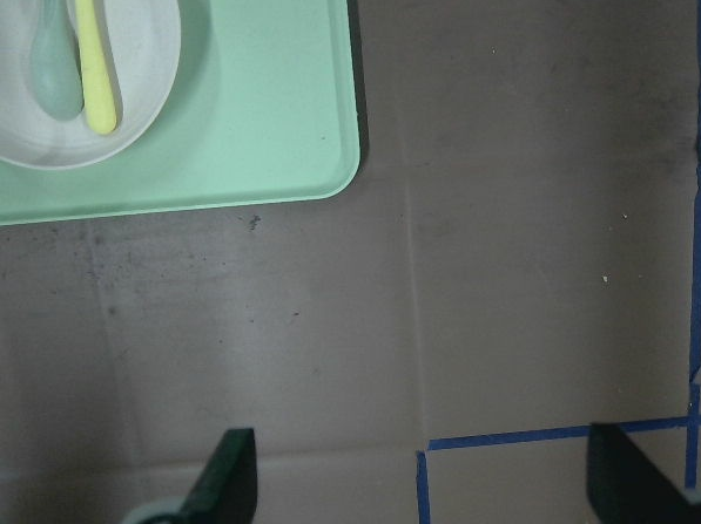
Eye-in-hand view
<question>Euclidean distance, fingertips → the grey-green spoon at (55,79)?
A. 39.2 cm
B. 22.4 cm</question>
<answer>A. 39.2 cm</answer>
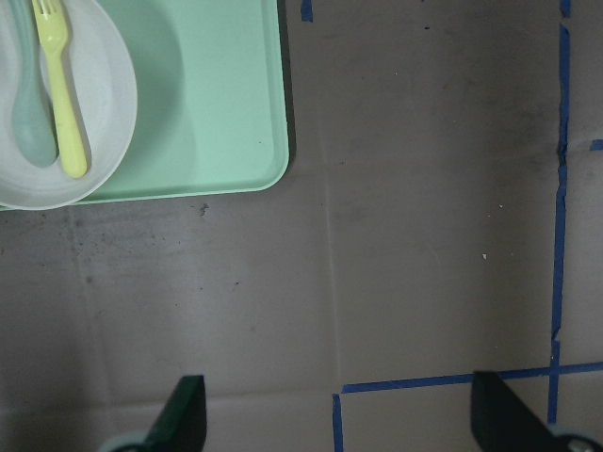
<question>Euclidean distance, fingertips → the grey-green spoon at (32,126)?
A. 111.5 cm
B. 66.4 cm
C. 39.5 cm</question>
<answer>C. 39.5 cm</answer>
